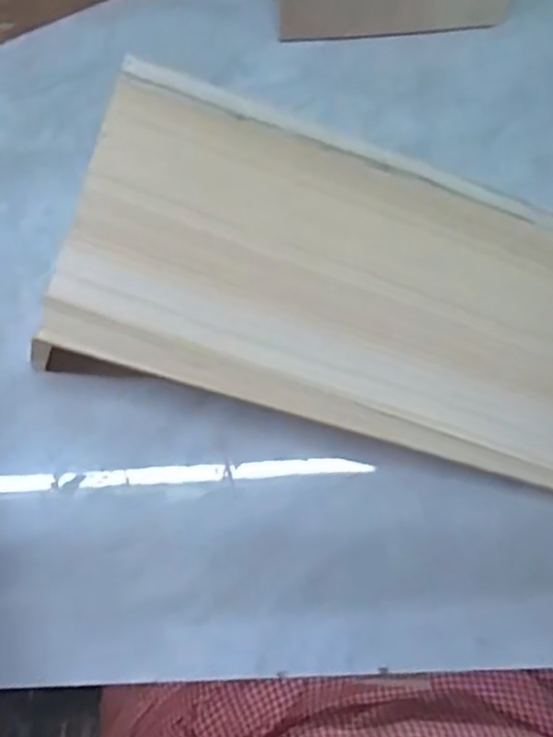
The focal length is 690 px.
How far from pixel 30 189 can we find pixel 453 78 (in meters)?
0.300

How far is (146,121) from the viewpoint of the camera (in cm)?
34.0

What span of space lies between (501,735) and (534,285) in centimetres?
25.4

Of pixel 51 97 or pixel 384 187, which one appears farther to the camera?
pixel 51 97

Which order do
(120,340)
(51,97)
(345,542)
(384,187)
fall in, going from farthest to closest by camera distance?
(51,97)
(345,542)
(384,187)
(120,340)

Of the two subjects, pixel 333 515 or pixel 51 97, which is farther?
pixel 51 97

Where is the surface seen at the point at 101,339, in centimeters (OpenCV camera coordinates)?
(-8.3, -1.4, 32.4)

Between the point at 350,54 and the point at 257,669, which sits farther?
the point at 350,54

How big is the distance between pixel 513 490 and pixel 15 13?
44.1cm

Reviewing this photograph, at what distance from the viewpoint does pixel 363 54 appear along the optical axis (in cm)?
48.0

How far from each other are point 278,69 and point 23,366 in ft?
0.871

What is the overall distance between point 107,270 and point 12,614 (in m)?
0.198

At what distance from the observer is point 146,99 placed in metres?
0.342

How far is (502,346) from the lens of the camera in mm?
385

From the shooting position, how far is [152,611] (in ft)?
1.283

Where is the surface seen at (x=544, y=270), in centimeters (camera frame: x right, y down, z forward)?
(14.9, -5.5, 39.6)

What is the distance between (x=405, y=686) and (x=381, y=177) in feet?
1.052

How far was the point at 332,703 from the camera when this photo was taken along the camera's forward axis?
453 millimetres

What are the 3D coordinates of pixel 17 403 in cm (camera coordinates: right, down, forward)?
(-15.6, 2.1, 40.9)

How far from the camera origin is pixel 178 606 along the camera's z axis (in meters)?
0.394

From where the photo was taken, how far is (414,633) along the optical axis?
0.400 m

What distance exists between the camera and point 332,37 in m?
0.477

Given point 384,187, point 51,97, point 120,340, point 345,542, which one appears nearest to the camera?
point 120,340
